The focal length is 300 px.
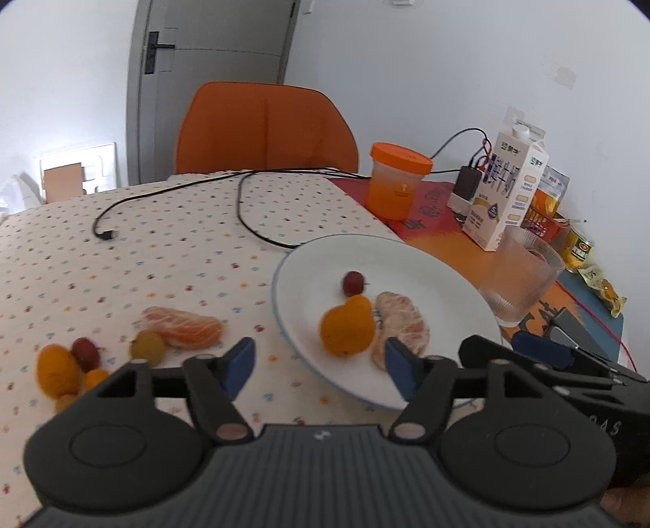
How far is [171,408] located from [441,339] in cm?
23.3

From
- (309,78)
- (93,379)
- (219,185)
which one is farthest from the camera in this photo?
(309,78)

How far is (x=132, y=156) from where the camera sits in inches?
51.38

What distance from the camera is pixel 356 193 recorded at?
537 millimetres

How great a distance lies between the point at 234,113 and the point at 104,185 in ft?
3.822

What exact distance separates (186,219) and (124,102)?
1385mm

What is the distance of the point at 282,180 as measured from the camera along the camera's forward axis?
0.510 m

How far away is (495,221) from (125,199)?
1.885ft

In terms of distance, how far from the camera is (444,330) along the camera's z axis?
270 millimetres

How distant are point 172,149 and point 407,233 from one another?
148.7 centimetres

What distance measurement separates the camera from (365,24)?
922 mm

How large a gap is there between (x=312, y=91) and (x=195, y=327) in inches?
29.51

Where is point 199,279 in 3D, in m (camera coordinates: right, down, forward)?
(-0.118, 0.008, 0.276)

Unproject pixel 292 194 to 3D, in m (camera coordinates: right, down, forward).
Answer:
(-0.047, -0.123, 0.472)

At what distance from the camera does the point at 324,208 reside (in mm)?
456

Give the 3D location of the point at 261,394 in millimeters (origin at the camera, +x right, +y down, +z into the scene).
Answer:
(-42, 86, 197)

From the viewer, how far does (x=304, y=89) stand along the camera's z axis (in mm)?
716

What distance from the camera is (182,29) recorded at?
3.352ft

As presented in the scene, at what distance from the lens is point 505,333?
30.1cm

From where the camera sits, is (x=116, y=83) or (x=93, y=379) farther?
(x=116, y=83)

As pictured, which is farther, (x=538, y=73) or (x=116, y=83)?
(x=116, y=83)

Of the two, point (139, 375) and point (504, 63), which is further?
point (504, 63)

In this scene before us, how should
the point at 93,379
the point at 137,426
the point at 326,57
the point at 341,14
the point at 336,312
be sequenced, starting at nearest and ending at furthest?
the point at 137,426 → the point at 93,379 → the point at 336,312 → the point at 341,14 → the point at 326,57
